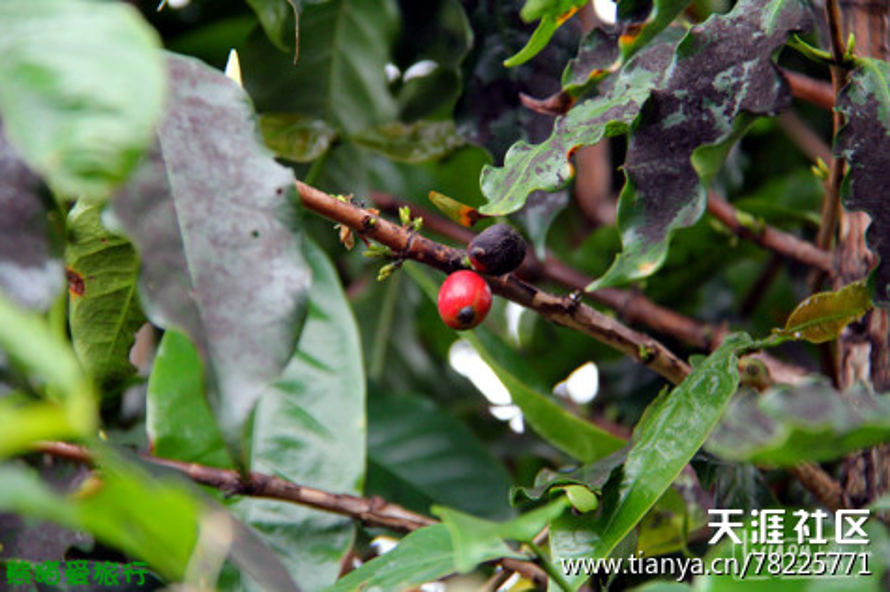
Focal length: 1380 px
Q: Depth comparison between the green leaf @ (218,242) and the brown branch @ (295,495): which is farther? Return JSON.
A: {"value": "brown branch"}
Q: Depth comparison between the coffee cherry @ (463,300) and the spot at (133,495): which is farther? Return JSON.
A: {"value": "coffee cherry @ (463,300)"}
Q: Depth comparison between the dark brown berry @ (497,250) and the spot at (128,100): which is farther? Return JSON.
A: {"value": "dark brown berry @ (497,250)"}
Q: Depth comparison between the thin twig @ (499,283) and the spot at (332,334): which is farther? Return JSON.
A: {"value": "spot at (332,334)"}
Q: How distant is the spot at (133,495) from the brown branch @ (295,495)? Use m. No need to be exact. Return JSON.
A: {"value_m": 0.14}
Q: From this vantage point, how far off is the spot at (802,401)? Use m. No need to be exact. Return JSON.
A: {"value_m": 0.30}
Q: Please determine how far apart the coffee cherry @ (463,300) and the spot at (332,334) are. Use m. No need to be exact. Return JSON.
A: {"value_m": 0.11}
